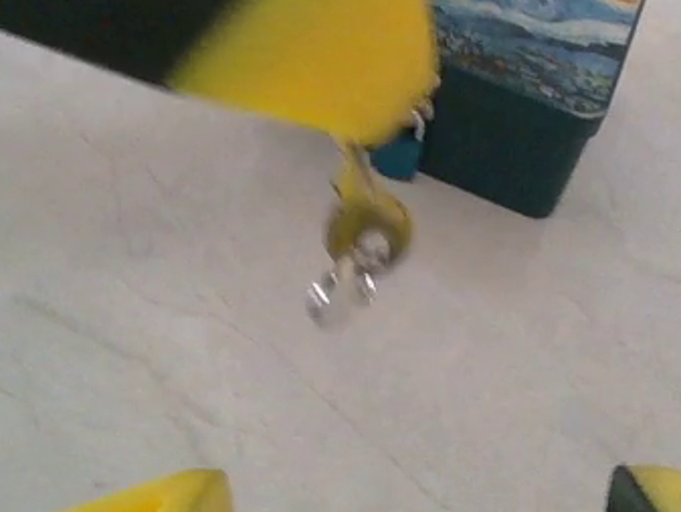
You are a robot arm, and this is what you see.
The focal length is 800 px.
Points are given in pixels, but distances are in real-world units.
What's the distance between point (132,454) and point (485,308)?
about 16.4 centimetres
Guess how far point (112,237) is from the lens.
about 37.0 centimetres
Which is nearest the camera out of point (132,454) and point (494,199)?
point (132,454)
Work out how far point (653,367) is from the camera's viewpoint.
about 35.6 centimetres
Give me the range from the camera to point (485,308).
about 36.7 centimetres
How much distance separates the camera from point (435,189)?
about 40.9 centimetres
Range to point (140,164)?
about 39.8 centimetres
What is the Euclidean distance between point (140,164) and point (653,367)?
about 26.3 centimetres
